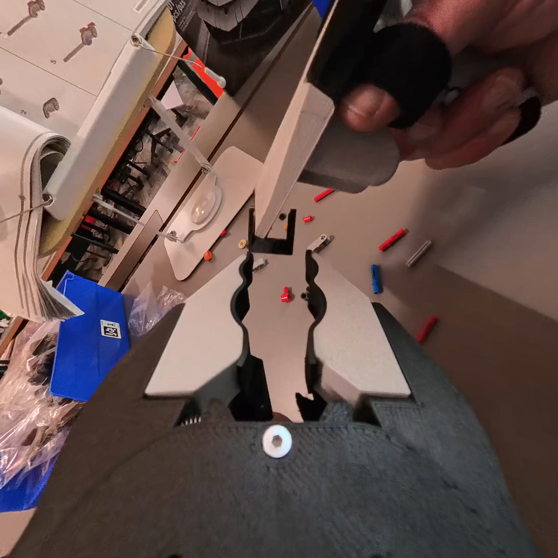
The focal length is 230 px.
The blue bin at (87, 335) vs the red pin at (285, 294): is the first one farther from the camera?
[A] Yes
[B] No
[A]
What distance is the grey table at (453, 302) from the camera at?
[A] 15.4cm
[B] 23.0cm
[A]
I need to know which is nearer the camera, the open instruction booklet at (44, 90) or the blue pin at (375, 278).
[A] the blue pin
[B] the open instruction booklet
[A]
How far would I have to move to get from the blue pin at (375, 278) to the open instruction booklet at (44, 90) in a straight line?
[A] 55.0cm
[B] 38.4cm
[B]
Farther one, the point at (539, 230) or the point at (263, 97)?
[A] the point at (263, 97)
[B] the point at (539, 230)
[A]
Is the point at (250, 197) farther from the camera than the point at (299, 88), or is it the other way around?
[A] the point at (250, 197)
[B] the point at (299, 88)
[A]
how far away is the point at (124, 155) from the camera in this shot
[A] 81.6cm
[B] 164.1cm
[B]
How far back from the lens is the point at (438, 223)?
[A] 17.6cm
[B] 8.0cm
[A]
